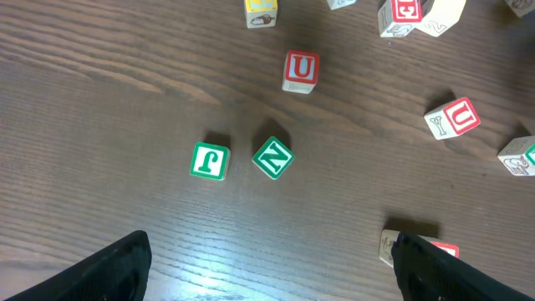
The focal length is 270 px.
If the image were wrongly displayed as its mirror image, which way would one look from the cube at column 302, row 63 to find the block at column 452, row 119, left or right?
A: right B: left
B
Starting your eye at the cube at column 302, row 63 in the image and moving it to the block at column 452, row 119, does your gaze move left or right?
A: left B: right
B
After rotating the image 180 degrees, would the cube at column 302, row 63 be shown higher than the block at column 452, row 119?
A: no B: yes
A
